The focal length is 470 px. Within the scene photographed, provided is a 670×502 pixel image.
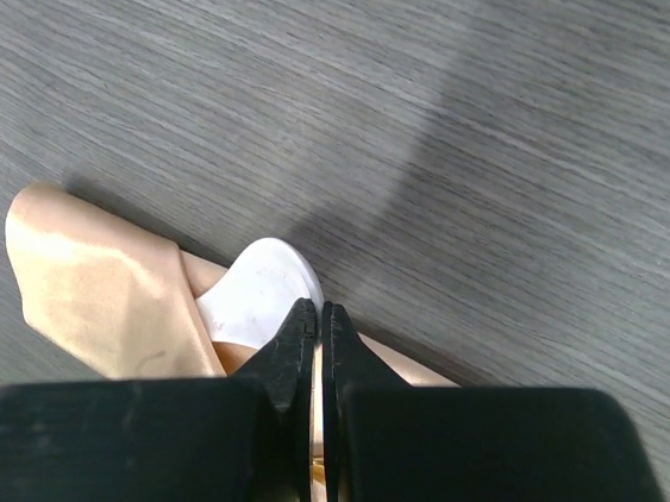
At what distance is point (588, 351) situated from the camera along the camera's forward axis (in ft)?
0.486

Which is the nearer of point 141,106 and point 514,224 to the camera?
point 514,224

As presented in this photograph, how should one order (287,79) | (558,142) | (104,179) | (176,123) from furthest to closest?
(104,179)
(176,123)
(287,79)
(558,142)

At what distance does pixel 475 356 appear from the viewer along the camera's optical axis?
0.539 feet

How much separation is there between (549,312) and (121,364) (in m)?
0.187

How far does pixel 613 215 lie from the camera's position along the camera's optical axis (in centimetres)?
13.3

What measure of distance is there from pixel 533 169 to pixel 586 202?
0.018 meters

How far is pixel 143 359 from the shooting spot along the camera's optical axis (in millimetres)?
210

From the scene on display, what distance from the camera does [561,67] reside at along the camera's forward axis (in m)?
0.127

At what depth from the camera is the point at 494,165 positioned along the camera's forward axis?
14.2 centimetres

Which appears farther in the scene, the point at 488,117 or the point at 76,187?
the point at 76,187

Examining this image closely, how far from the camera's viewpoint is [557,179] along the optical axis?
0.136 meters

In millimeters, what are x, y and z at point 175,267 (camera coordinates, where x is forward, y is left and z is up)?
(194, 67, -7)

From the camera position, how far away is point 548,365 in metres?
0.155

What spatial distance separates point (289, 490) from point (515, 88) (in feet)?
0.396

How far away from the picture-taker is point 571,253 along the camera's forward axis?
0.463 ft

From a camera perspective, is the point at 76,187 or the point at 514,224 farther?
the point at 76,187

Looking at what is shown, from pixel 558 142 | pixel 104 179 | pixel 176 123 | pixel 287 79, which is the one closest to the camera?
pixel 558 142

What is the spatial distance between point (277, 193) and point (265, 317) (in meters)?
0.047

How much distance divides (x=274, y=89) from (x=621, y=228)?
0.118 meters

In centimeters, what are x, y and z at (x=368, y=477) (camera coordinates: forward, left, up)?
(3.0, -0.2, -1.5)

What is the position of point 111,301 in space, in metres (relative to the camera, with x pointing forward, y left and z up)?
(0.208, 0.101, -0.023)

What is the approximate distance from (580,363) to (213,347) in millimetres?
137
